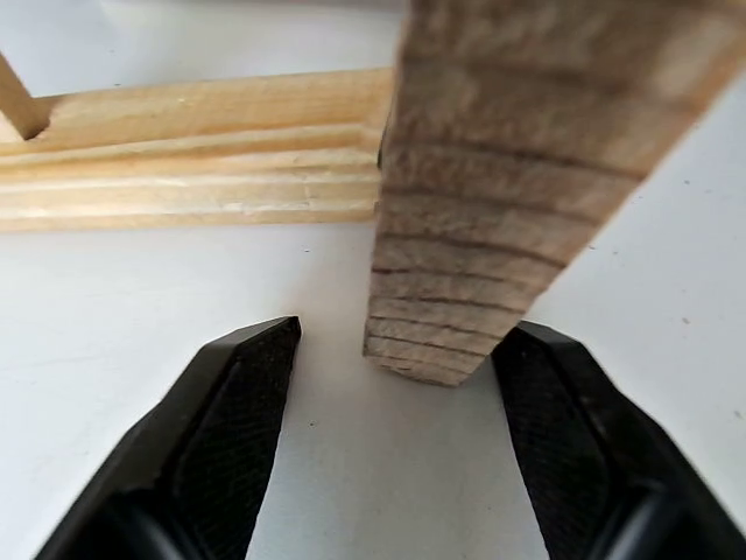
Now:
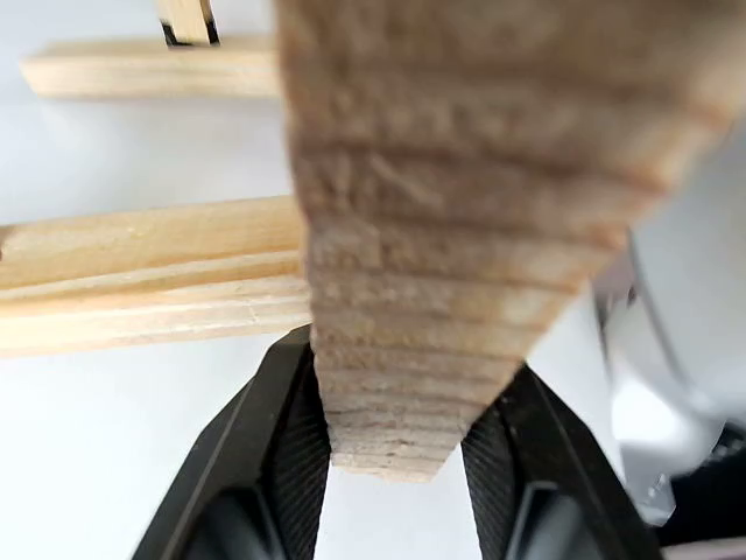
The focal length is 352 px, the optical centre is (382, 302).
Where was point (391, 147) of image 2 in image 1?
moved
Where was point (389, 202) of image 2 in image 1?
moved
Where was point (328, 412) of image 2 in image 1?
moved
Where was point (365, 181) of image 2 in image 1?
moved
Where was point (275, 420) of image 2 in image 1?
on the gripper
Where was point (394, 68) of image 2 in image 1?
moved
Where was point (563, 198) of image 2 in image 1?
moved
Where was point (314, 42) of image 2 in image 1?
moved
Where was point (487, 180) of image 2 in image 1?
moved
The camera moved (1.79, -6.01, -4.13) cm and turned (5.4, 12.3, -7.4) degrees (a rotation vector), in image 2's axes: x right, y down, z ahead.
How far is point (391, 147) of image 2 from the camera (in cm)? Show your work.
Match in image 1: it moved, so can't triangulate
Depth by eye ≈ 3.8 cm
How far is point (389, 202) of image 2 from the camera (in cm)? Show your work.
Match in image 1: it moved, so can't triangulate
Depth by eye ≈ 4.2 cm
